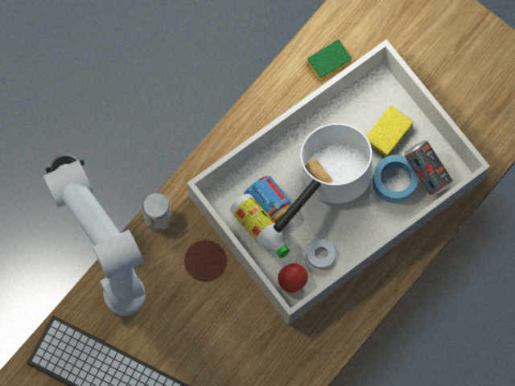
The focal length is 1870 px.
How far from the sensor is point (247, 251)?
451.1 centimetres

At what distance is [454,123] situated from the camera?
4478mm

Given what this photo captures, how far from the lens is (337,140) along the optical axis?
4.560m

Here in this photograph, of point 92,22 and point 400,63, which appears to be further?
point 92,22

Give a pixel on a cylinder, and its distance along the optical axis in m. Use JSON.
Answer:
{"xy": [318, 171], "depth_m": 4.489}

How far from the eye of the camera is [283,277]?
442.9cm

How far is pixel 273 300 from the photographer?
4426 millimetres

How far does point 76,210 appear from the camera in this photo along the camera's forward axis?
3.889 m

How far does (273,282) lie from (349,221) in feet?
0.782

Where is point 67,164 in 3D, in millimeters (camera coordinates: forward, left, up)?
(4015, 408, 61)

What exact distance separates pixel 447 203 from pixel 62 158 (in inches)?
38.86

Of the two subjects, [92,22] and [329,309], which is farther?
[92,22]

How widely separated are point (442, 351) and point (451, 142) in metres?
0.817

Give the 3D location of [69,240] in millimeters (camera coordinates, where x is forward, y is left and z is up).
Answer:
(5229, 525, -134)

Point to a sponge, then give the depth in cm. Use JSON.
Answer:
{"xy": [329, 59], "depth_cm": 461.0}

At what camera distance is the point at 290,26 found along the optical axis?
17.720 ft

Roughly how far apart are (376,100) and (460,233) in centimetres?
77.0

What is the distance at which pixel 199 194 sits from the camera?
174.24 inches
